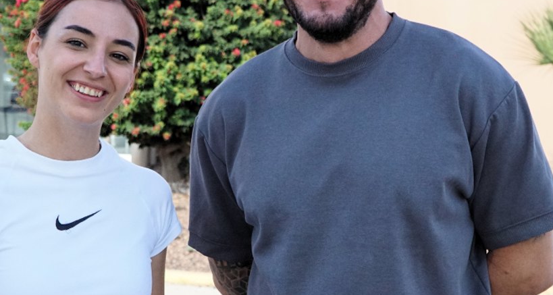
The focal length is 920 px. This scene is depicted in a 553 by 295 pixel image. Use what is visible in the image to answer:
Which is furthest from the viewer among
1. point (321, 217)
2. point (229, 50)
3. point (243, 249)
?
point (229, 50)

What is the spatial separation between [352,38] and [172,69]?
233 inches

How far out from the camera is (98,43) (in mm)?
2204

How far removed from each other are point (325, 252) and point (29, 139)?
76cm

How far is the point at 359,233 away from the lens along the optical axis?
2.09 metres

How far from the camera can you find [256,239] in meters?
2.25

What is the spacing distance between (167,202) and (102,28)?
19.1 inches

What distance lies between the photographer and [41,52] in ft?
7.41

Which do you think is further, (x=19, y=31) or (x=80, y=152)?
(x=19, y=31)

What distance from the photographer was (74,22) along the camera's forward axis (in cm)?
220

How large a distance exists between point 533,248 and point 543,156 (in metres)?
0.24

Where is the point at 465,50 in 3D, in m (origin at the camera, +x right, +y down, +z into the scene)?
(0.44, -0.23, 2.19)

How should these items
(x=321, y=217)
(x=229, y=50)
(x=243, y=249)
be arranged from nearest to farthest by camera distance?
(x=321, y=217), (x=243, y=249), (x=229, y=50)

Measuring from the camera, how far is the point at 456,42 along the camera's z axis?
7.24ft

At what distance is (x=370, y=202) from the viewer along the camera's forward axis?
2.09 meters

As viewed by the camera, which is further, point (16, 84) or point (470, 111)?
point (16, 84)

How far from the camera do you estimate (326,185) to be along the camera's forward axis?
212 cm

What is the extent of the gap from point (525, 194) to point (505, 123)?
0.59 ft

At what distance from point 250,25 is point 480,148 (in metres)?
6.19

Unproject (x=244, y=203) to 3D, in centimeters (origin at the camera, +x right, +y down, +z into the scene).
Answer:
(-8, 14, 224)

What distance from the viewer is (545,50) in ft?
28.2

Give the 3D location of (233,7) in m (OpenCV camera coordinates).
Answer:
(-0.39, -1.26, 8.22)

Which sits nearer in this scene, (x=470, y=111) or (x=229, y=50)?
(x=470, y=111)
